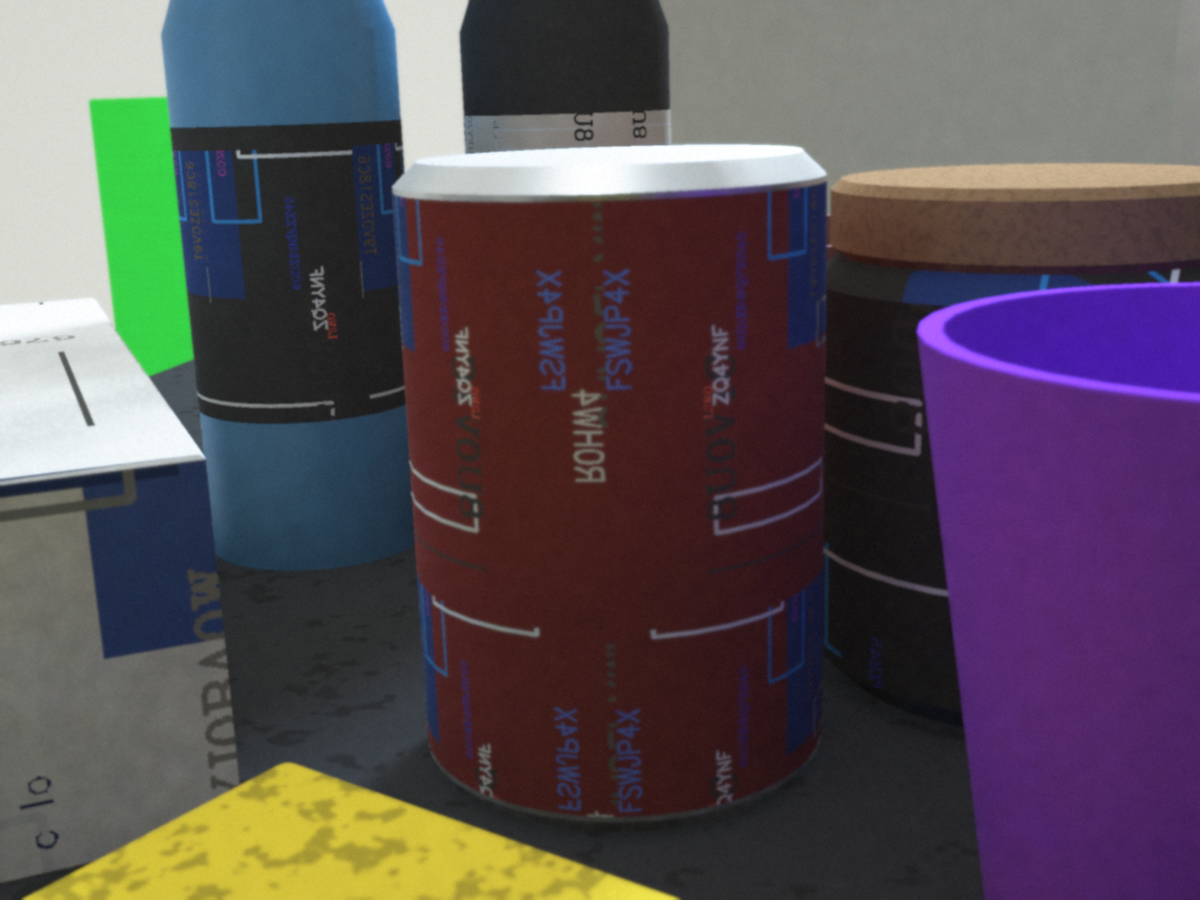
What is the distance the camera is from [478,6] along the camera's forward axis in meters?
0.385

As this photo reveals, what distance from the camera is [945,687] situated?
263mm

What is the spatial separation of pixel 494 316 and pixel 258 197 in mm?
155

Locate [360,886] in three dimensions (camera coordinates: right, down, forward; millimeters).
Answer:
(-27, 48, 156)

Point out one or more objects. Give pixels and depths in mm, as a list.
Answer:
- can (617, 474): 216 mm

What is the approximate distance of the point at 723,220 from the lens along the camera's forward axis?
21.0 centimetres

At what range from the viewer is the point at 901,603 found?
26.5 centimetres

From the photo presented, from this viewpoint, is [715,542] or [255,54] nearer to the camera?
[715,542]

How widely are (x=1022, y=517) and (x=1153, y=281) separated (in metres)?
0.111

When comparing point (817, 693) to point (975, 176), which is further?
point (975, 176)

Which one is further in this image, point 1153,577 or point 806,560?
point 806,560

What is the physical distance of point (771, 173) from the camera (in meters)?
0.216

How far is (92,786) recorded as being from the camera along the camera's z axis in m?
0.227

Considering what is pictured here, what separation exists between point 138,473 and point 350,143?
0.155 meters

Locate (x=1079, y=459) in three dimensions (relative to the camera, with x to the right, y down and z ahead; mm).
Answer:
(48, 1, 141)

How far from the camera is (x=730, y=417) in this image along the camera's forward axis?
21.8 centimetres

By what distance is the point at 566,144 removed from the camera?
14.96 inches
